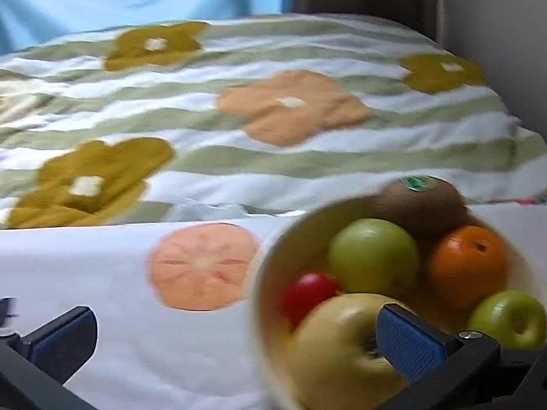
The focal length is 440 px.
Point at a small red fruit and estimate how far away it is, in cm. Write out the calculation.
Position in the image: (308, 294)
Edge pixels: (282, 314), (329, 277)
Apparent size = sqrt((329 - 282)^2 + (314 - 277)^2) = 60 px
True size: about 3.6 cm
Depth = focal length * true size / apparent size = 440 * 3.6 / 60 = 26.4 cm
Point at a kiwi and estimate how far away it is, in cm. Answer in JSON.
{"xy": [422, 204], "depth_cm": 25.8}
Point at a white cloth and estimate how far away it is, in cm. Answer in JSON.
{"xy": [104, 274], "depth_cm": 30.7}
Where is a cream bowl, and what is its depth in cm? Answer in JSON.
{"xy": [261, 274], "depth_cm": 25.8}
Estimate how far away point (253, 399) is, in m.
0.232
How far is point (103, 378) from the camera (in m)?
0.244
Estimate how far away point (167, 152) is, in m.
0.717
